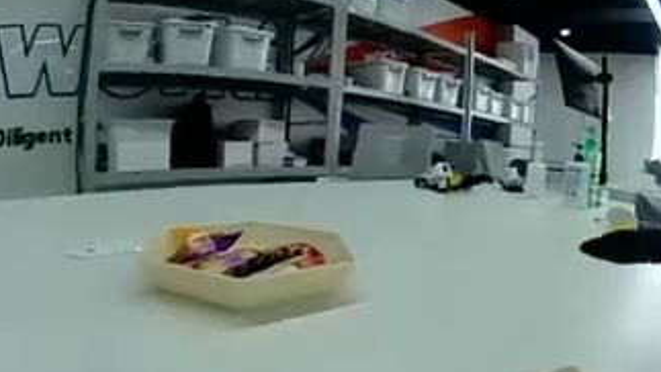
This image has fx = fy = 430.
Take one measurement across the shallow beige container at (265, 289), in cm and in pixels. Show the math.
Real span ≈ 18.0 cm
Edges: (144, 264), (353, 264)
Span in the image = 353 − 144 = 209 px
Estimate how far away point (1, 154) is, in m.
1.834
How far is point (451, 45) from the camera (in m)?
3.257
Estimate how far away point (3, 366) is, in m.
0.197
